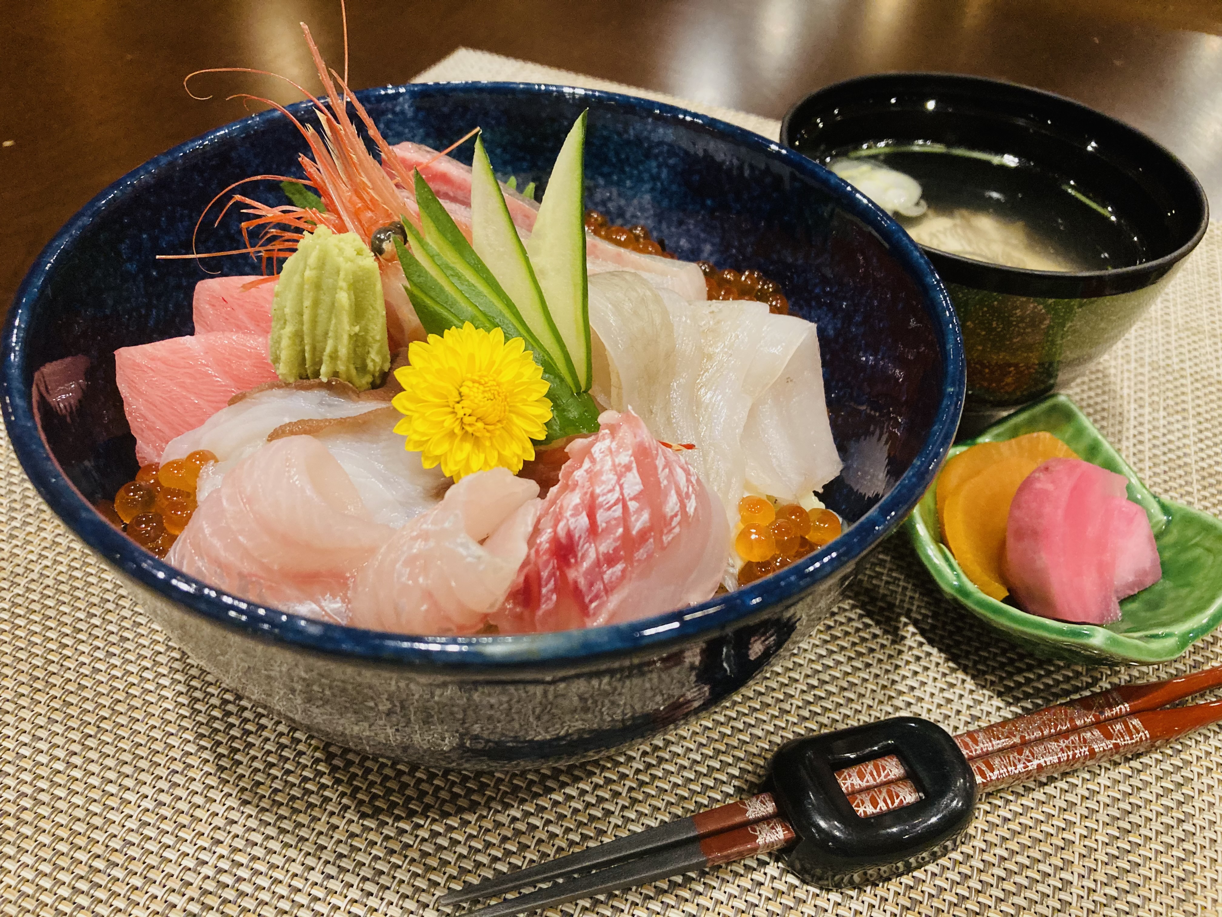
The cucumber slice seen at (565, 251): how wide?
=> 0.012 meters
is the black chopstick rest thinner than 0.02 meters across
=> No
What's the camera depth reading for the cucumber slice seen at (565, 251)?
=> 0.273 meters
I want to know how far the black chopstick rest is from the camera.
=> 0.243 meters
